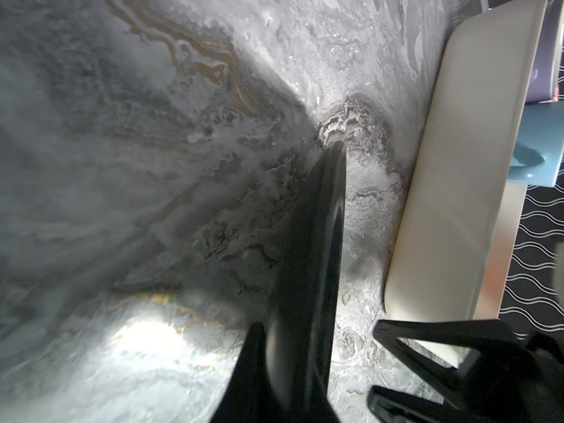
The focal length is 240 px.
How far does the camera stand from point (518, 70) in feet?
0.646

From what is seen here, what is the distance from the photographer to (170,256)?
10.5 cm

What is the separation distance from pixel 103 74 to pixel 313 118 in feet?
0.358

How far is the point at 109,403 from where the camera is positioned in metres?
0.100

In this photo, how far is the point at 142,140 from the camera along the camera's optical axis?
0.292 feet

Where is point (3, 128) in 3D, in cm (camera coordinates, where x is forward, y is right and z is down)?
(6.5, -8.1, -2.3)

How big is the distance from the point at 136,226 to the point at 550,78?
342 mm

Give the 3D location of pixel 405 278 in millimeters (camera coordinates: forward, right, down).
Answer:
(241, 121, 61)

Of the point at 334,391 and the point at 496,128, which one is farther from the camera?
the point at 334,391

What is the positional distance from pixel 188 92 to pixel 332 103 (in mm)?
99

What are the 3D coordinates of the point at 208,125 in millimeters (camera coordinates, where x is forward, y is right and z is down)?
(105, -34, -37)

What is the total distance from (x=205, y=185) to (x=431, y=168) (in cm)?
23.0

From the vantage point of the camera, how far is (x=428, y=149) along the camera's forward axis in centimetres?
25.0

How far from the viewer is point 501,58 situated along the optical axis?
208mm

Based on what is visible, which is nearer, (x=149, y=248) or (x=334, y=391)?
(x=149, y=248)

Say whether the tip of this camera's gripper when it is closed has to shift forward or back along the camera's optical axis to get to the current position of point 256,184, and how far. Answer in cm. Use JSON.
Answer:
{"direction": "forward", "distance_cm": 3.2}

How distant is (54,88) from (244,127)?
0.070 meters

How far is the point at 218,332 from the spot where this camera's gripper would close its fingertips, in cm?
4.8

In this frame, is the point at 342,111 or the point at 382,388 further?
the point at 342,111

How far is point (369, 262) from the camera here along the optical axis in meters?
0.236

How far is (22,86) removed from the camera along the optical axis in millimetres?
66

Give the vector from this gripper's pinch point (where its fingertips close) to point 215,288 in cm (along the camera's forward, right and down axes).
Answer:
(2.7, -3.1, -0.9)

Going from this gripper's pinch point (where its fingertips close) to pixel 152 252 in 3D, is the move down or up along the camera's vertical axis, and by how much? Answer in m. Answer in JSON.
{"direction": "up", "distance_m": 0.030}

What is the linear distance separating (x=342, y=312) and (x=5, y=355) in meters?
0.203

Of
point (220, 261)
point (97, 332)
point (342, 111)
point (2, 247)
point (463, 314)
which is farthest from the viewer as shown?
point (463, 314)

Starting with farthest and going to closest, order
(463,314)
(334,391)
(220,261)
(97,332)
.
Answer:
(334,391), (463,314), (220,261), (97,332)

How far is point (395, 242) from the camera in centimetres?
27.0
